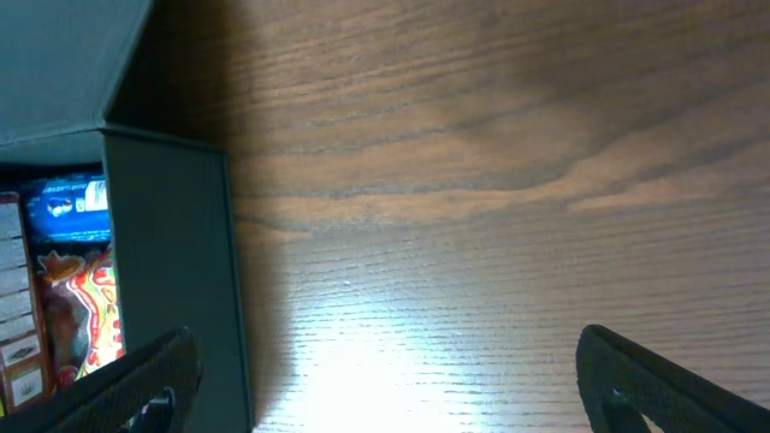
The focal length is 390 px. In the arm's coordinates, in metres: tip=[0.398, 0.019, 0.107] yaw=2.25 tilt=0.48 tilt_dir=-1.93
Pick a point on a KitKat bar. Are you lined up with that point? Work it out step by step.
KitKat bar: pixel (25, 361)
Spot straight below the gripper: (440, 275)
Gap right in the image ≈ -0.230 m
Gap up in the image ≈ -0.053 m
Image right, in the arm's axes = (cos(yaw), sin(yaw)) = (cos(2.25), sin(2.25)) = (-0.628, 0.778)
Image up, in the arm's axes = (-sin(yaw), cos(yaw)) = (-0.778, -0.628)
Move = gap right × image right + gap up × image up = -0.230 × (-0.628, 0.778) + (-0.053) × (-0.778, -0.628) = (0.186, -0.146) m
Goal = tip + move = (0.398, 0.019) + (0.186, -0.146) = (0.584, -0.127) m
Length of the move = √(0.186² + (-0.146)²) = 0.236 m
Lined up (within 0.02 m)? 0.236 ≥ 0.02, so no
